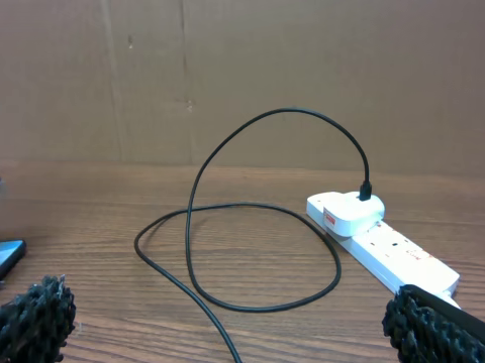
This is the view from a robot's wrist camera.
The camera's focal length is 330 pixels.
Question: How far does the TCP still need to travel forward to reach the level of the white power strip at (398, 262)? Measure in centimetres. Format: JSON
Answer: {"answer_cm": 20.4}

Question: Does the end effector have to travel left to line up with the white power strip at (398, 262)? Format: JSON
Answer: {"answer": false}

